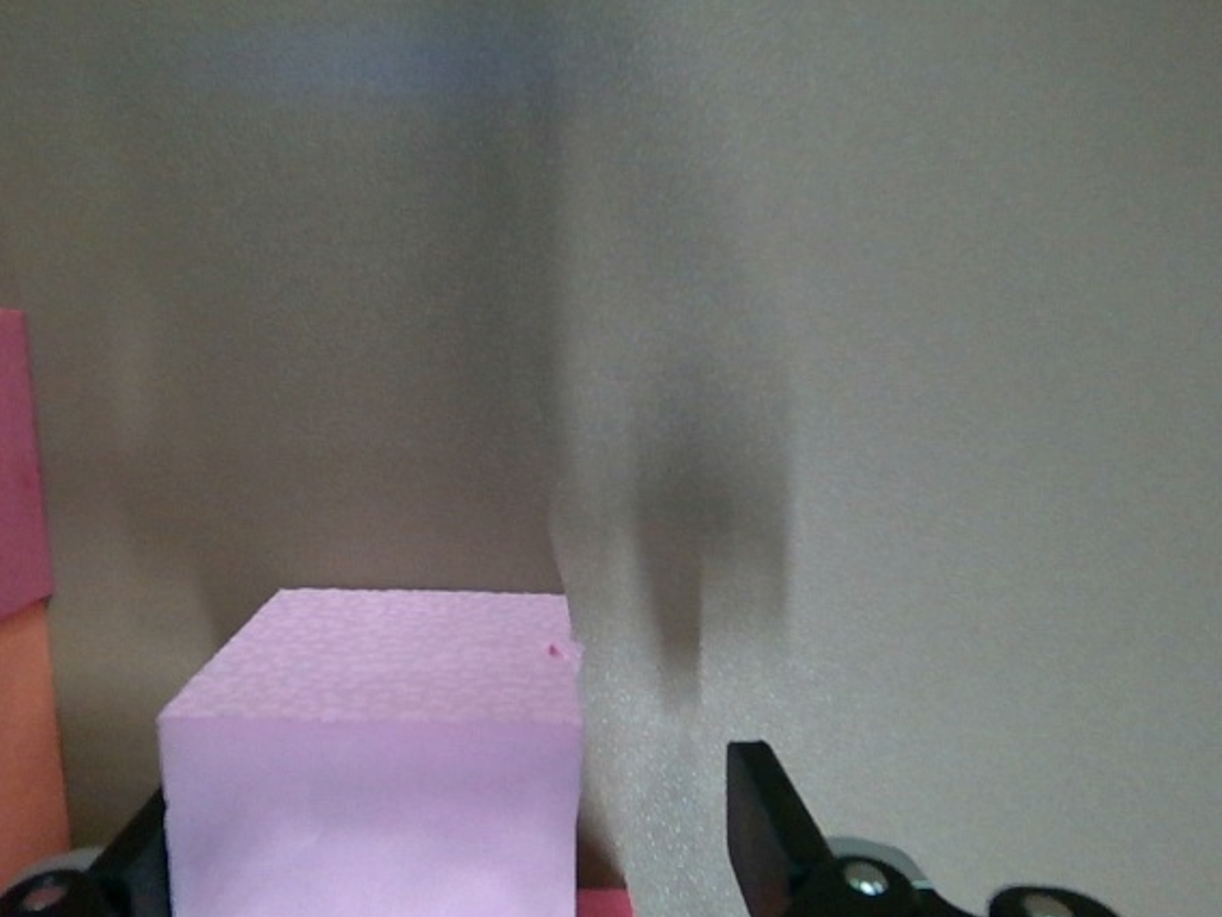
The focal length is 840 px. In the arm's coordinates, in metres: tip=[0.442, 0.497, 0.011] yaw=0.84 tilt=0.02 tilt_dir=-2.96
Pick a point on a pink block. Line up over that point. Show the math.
Pink block: pixel (373, 793)
Spot straight below the gripper: (483, 754)
Offset right in the image ≈ -0.012 m
Offset up in the image ≈ 0.016 m, after correcting for the viewing angle (in raw pixels, the point is below the landing spot)
Image right, in the arm's axes = (cos(yaw), sin(yaw)) = (cos(0.84), sin(0.84)) = (0.667, 0.745)
Image up, in the arm's axes = (-sin(yaw), cos(yaw)) = (-0.745, 0.667)
Move = offset right · image right + offset up · image up = -0.012 · (0.667, 0.745) + 0.016 · (-0.745, 0.667) = (-0.020, 0.002) m
Goal = tip + move = (0.442, 0.497) + (-0.020, 0.002) = (0.422, 0.499) m
Length of the move = √((-0.020)² + 0.002²) = 0.02010 m
Lined up to begin with (within 0.02 m)? 0.02010 ≥ 0.02, so no
